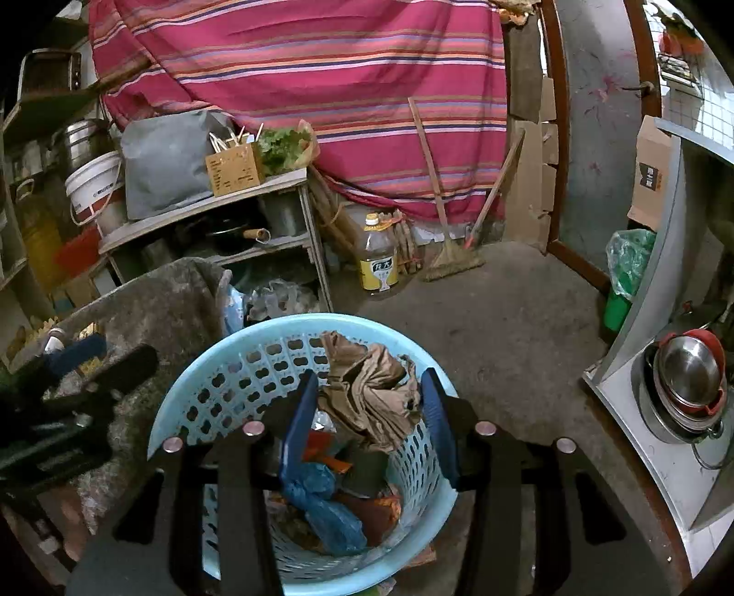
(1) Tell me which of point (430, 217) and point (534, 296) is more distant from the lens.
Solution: Point (430, 217) is further away.
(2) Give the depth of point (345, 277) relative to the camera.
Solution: Estimated at 123.2cm.
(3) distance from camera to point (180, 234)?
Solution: I'd estimate 86.5cm.
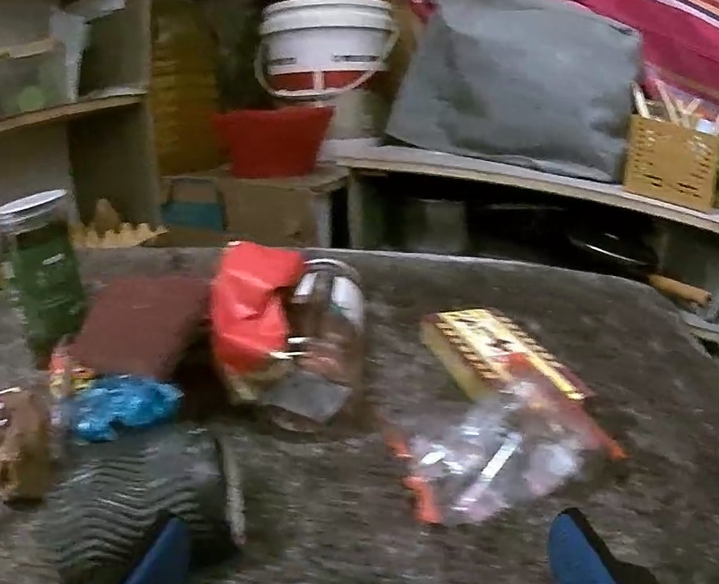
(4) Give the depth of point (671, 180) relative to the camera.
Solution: Estimated at 66.9cm.
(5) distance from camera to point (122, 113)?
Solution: I'd estimate 82.9cm.
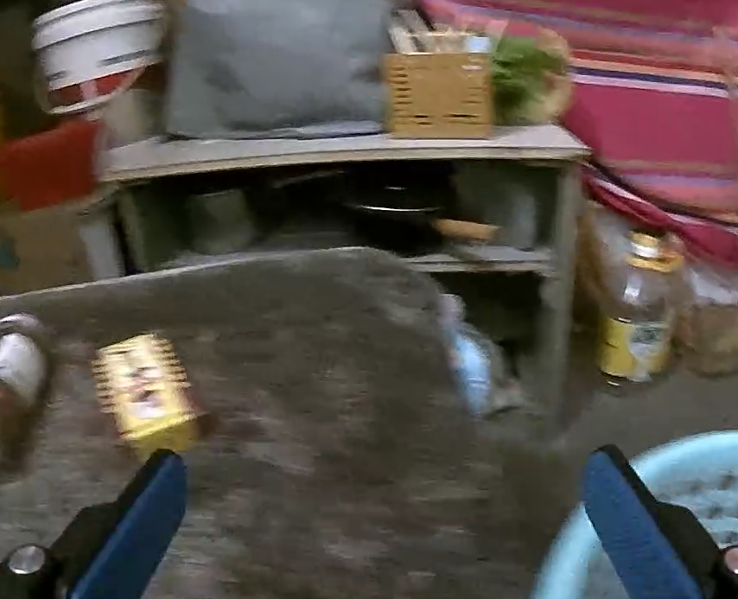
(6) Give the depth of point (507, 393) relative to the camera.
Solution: Estimated at 101.8cm.
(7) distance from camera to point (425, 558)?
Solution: I'd estimate 21.1cm.
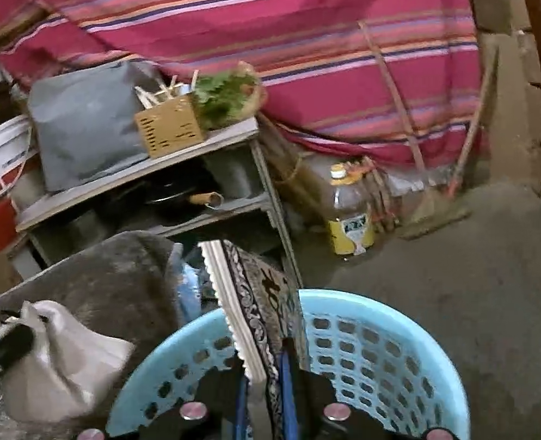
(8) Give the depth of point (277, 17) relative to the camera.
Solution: Estimated at 100.2cm.
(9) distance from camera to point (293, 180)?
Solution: I'd estimate 110.8cm.
